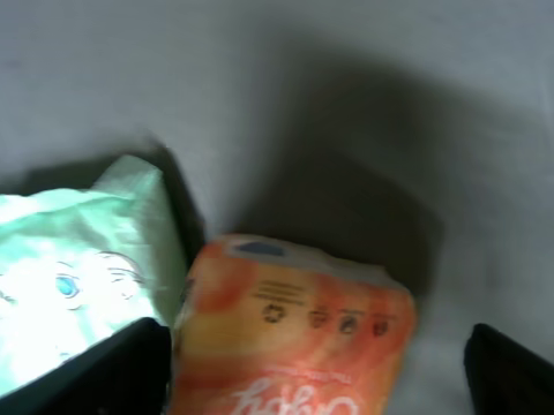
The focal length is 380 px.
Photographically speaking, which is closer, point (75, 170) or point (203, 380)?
point (203, 380)

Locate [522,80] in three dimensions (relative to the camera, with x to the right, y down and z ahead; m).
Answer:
(0.061, -0.032, 0.086)

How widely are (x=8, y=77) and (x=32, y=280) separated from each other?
2.14 inches

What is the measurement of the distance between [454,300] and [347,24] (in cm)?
8.5

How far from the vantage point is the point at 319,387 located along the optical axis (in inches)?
3.17

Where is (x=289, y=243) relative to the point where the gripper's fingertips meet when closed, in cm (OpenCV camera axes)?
(-0.5, -2.4, 0.9)

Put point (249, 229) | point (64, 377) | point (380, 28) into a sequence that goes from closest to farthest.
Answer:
1. point (64, 377)
2. point (380, 28)
3. point (249, 229)

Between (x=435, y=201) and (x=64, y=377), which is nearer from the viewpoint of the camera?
(x=64, y=377)

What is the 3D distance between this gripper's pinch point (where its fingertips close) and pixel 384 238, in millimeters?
36

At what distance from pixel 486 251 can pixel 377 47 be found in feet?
0.21

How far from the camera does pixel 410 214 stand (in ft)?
0.34

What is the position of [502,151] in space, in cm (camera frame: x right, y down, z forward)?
(6.0, -1.5, 9.3)

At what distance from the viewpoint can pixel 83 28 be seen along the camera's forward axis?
9.8 cm

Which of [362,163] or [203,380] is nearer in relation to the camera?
[203,380]

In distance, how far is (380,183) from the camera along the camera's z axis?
101mm

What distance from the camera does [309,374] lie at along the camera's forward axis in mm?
80

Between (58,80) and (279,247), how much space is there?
7.3 centimetres

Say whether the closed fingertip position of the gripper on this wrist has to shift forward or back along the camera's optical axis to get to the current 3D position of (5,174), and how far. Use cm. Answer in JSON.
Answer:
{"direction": "forward", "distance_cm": 2.3}

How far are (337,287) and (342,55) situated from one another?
0.06 metres

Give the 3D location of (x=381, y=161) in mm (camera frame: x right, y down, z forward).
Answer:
(28, -12, 99)

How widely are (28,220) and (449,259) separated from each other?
0.381ft

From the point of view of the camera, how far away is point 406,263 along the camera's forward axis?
0.11 m

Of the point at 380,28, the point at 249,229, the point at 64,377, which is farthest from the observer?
the point at 249,229

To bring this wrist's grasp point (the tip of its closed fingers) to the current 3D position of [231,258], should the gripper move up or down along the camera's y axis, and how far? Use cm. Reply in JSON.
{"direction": "up", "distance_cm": 2.3}

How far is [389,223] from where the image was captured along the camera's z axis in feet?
0.34

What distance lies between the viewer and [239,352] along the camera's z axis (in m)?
0.08

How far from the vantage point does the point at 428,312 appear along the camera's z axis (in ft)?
0.37
